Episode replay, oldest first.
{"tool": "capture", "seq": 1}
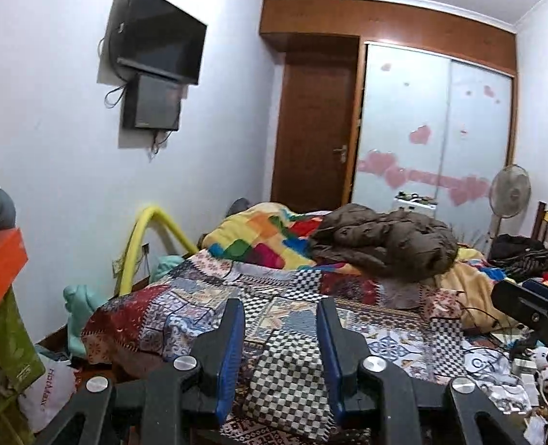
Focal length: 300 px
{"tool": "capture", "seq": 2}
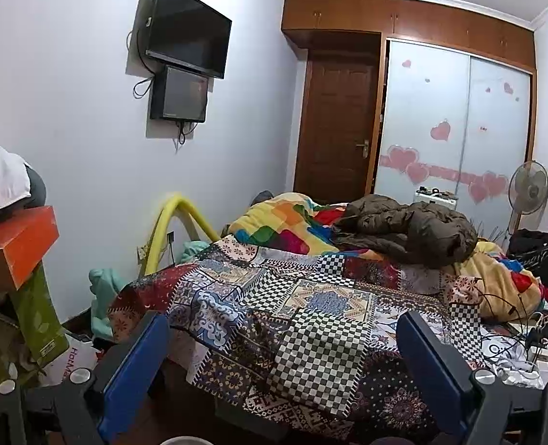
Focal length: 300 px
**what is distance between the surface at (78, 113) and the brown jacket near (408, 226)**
Best guess: 1.38 metres.

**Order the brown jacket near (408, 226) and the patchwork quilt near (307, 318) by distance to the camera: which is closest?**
The patchwork quilt is closer.

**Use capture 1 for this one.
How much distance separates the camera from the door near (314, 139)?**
The depth is 3.24 metres.

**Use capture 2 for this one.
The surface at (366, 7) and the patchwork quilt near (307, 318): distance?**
I get 2.86 metres.

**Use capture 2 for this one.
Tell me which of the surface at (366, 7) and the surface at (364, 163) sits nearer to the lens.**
The nearer one is the surface at (366, 7).

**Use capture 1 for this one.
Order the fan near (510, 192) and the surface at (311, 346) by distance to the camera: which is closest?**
The surface at (311, 346).

